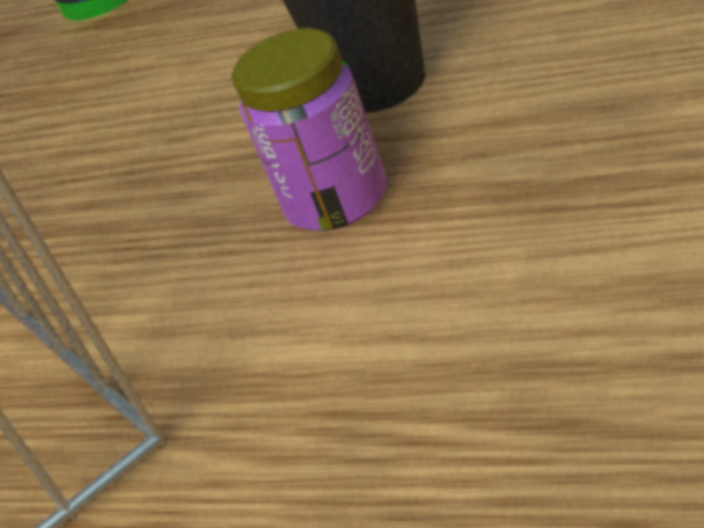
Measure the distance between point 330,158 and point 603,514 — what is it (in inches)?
9.41

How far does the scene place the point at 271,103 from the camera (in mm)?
579

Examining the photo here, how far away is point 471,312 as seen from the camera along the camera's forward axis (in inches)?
21.82

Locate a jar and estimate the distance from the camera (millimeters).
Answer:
[310, 129], 586 millimeters

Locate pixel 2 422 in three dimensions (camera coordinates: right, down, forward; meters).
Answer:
(-0.146, 0.066, 0.485)

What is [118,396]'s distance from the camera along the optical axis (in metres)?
0.570

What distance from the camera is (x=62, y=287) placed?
18.92 inches

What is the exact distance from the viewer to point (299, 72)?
22.70 inches

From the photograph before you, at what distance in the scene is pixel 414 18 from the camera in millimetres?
689

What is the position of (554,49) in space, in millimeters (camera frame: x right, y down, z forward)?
(122, -129, 703)

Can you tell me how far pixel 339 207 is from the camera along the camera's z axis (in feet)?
2.026

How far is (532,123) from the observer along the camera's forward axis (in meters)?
0.654
